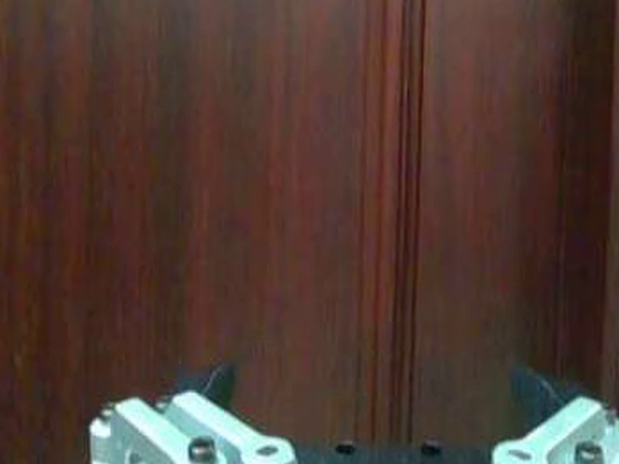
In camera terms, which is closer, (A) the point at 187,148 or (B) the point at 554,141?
(B) the point at 554,141

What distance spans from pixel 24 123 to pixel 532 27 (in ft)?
1.396

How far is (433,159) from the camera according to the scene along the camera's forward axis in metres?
0.458

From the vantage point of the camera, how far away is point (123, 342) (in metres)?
0.505

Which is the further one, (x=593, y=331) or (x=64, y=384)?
(x=64, y=384)

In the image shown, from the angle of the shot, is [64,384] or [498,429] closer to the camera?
[498,429]

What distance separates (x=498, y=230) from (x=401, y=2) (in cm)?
15.8

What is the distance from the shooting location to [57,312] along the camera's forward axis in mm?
511

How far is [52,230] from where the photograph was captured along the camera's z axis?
1.661 feet

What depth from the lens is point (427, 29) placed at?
0.453 meters

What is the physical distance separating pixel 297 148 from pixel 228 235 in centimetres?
7.9

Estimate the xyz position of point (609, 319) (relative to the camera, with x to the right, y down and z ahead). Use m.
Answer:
(0.193, 0.042, 0.360)

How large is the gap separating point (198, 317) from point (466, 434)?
9.14 inches

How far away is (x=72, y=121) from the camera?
0.497 metres

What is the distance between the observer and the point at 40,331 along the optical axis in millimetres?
514

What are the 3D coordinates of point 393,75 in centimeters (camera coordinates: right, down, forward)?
(7.0, -9.5, 46.0)

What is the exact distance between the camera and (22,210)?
50.8 centimetres
